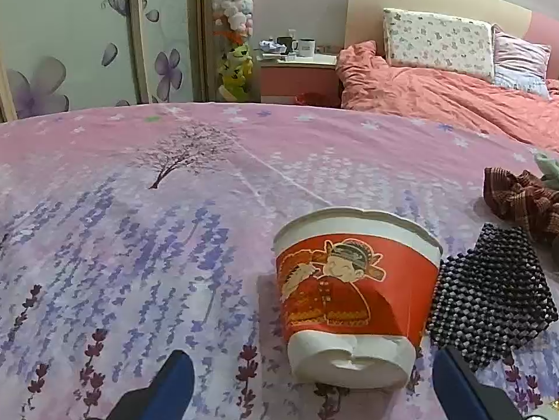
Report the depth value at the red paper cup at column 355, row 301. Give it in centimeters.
It's about 15.6 centimeters away.
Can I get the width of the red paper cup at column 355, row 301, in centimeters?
About 7.4 centimeters.
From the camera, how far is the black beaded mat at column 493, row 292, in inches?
Close to 8.3 inches.
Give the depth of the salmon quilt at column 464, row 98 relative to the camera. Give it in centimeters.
Depth: 139.8 centimeters.
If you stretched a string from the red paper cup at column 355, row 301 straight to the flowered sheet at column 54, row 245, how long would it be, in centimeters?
Around 22.8 centimeters.
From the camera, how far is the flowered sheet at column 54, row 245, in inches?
It's about 8.7 inches away.
